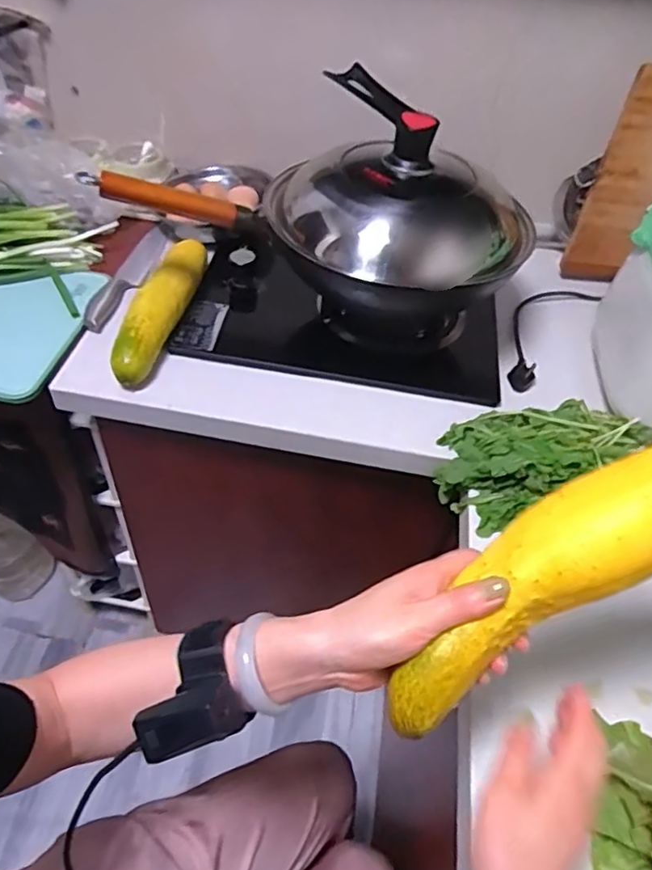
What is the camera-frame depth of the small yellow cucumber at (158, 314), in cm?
78.2
